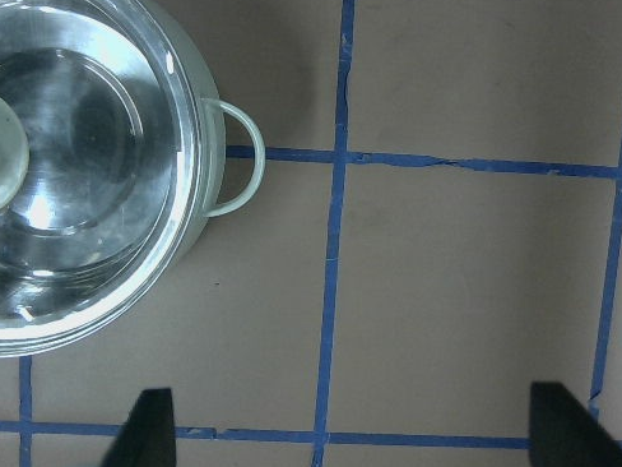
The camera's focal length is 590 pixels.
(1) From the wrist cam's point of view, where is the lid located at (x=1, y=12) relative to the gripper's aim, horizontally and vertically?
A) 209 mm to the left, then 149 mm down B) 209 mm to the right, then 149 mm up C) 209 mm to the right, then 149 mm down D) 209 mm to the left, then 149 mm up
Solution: D
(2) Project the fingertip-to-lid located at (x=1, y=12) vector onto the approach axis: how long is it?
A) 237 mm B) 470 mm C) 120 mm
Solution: A
